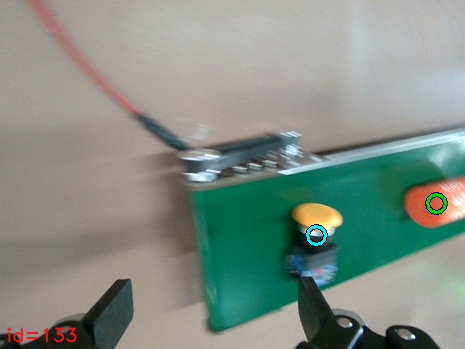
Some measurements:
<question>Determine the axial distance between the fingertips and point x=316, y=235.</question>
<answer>About 103mm along the axis.</answer>
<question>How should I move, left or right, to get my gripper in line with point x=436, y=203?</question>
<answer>My answer: right.</answer>
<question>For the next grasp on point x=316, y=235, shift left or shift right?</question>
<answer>Right, I think.</answer>
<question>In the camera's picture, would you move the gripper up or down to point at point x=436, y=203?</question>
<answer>Up.</answer>
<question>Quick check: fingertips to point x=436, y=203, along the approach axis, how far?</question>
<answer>Roughly 149mm.</answer>
